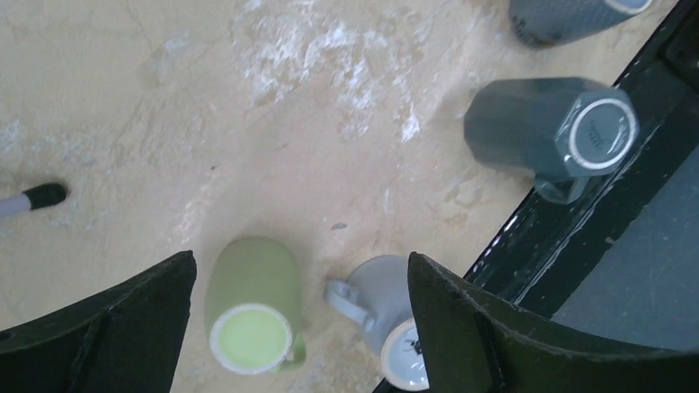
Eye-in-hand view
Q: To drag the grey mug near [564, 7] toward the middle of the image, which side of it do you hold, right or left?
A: Left
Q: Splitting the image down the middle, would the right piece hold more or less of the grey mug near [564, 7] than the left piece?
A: More
